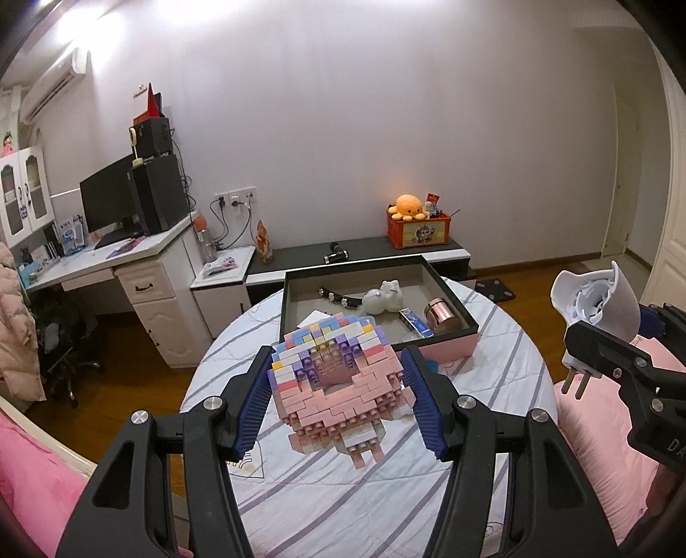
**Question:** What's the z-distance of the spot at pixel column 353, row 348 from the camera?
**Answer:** around 0.100 meters

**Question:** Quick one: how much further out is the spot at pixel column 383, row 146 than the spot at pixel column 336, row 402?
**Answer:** around 1.222 meters

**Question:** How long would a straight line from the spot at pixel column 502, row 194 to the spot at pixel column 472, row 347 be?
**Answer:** around 1.659 meters

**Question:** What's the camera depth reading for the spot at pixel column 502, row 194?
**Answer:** around 1.503 meters

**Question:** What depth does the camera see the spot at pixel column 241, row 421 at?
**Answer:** around 0.071 meters

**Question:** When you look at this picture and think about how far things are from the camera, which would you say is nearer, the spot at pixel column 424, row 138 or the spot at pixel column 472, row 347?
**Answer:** the spot at pixel column 472, row 347

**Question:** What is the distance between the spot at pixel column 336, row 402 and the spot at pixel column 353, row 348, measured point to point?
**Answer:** around 0.022 meters

